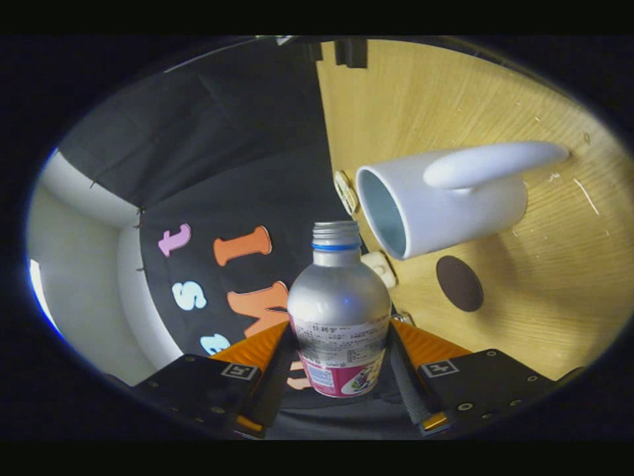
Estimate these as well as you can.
Distance between the silver bottle at (338,304) and pixel (354,328) please
Report lengths in mm. Number only. If it isn't there, say "none".
Answer:
17
Can you see a white cup? True or false?
Answer:
true
Is pixel (284,210) nearer than 970 mm to the camera or not? True or false?
Answer:
true
please estimate depth for pixel (445,195)
Report lengths in mm. Number only.
Answer:
72
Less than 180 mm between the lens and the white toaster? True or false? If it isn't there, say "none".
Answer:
none
